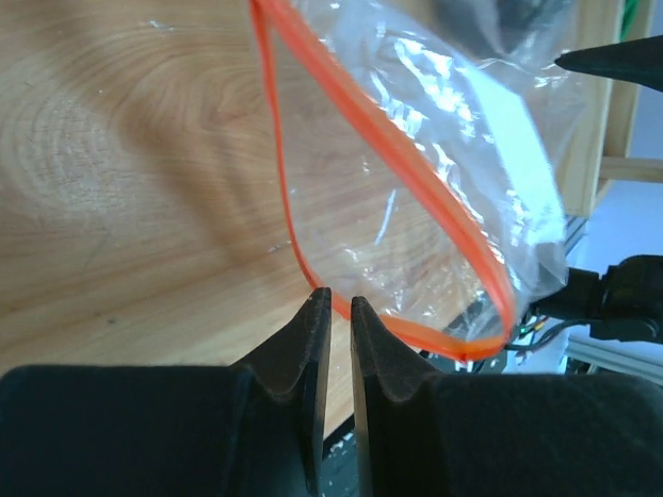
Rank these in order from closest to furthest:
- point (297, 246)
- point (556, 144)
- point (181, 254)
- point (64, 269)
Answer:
point (64, 269)
point (181, 254)
point (297, 246)
point (556, 144)

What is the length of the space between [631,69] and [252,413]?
265 mm

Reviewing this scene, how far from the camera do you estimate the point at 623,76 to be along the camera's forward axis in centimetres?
21.8

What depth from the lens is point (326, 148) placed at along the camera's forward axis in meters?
0.185

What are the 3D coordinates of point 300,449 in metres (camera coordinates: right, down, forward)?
(-0.005, 0.032, 0.065)

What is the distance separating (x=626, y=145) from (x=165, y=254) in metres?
0.643

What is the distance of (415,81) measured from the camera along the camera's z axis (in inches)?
8.75

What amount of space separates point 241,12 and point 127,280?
0.317ft

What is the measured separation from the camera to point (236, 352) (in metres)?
0.168

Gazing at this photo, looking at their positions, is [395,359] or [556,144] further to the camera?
[556,144]

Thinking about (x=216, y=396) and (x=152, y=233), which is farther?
(x=152, y=233)

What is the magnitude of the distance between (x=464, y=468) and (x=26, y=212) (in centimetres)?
11.9

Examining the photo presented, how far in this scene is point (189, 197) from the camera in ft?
0.458

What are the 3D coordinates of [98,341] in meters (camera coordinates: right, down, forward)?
(-0.070, 0.028, 0.125)

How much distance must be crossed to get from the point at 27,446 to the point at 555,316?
51.5 cm

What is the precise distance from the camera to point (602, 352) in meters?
0.744

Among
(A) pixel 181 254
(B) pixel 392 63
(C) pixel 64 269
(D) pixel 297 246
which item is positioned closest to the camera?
(C) pixel 64 269

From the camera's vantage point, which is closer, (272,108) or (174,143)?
(174,143)

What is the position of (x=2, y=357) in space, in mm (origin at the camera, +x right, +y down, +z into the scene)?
(-85, 28, 108)

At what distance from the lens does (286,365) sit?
0.270ft

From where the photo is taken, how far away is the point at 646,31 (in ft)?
1.657

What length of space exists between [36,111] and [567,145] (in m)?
0.447

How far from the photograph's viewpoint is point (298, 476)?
0.071 meters
